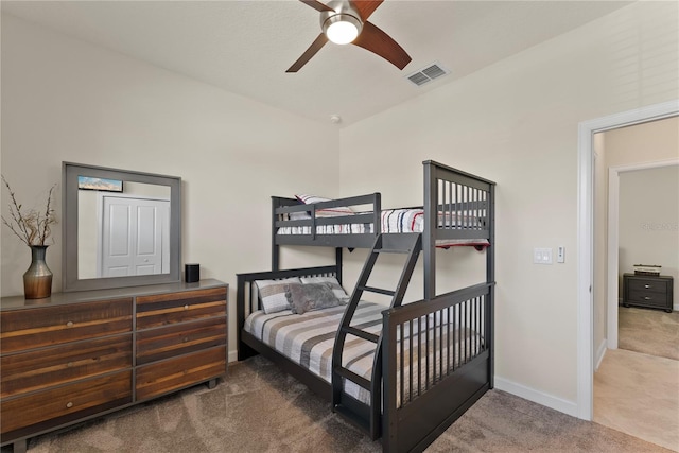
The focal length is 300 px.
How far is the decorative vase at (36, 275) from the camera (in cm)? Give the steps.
Edges: (36, 244), (39, 299)
Physical span ≈ 36.3 cm
Span in pixels = sqrt((39 - 36)^2 + (299 - 244)^2) = 55 px
Depth = focal length * physical span / span in pixels = 300 * 36.3 / 55 = 198.0 cm
